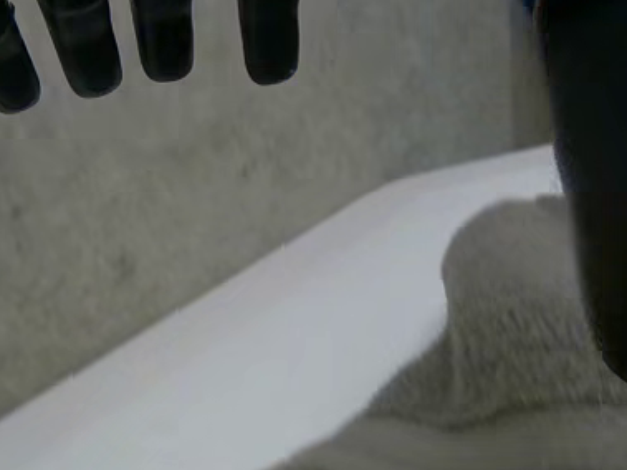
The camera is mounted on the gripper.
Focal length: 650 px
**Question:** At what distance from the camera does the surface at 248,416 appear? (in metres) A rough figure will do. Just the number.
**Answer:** 0.39

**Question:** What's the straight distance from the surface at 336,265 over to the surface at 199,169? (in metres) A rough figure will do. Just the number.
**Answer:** 0.22

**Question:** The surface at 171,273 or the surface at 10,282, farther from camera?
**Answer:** surface at 171,273

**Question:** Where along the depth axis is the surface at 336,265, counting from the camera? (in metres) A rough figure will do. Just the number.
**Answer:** 0.65

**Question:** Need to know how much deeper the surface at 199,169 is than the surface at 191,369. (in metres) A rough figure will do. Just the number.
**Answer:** 0.25

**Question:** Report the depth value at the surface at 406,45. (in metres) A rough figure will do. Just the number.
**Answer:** 1.04

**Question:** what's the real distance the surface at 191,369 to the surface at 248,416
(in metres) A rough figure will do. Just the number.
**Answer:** 0.13

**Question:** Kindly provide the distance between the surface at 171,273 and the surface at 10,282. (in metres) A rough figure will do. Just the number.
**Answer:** 0.17

